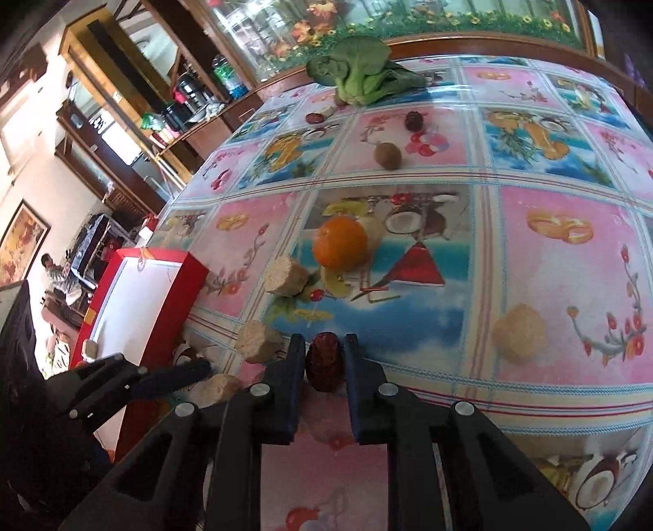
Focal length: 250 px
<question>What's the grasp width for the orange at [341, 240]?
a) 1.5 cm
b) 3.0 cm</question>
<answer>b)</answer>
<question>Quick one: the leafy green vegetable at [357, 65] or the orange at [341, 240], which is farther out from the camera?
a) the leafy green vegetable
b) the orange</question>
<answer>a)</answer>
